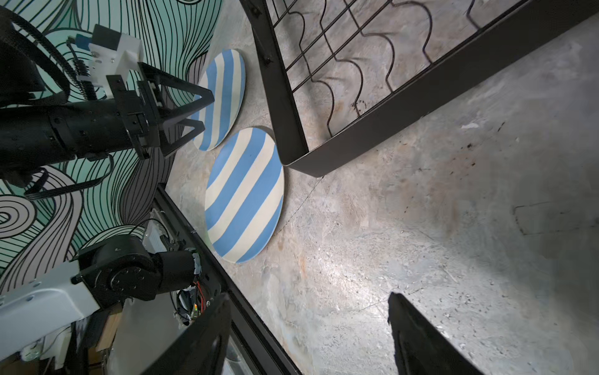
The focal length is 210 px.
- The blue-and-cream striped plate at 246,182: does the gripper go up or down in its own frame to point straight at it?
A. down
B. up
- A
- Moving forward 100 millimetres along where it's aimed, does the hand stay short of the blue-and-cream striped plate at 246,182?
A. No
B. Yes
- B
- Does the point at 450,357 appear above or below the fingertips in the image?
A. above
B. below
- B
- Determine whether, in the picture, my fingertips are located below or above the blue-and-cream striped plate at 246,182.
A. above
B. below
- B
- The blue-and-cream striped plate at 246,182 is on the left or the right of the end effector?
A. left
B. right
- A
